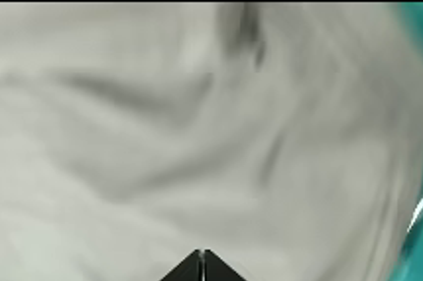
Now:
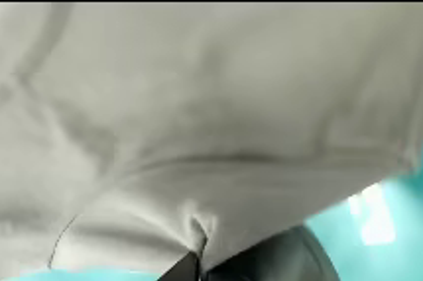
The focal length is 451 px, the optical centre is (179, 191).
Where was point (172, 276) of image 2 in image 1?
on the gripper
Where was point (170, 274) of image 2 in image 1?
on the gripper
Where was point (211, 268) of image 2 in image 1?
on the gripper
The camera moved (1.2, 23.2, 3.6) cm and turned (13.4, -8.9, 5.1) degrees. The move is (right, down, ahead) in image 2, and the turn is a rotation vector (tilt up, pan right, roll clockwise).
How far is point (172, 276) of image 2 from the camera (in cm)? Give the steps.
Match in image 1: it moves with the camera, so can't triangulate
Depth by eye ≈ 13.9 cm
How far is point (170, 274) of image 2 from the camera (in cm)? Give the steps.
Match in image 1: it moves with the camera, so can't triangulate
Depth by eye ≈ 14.1 cm
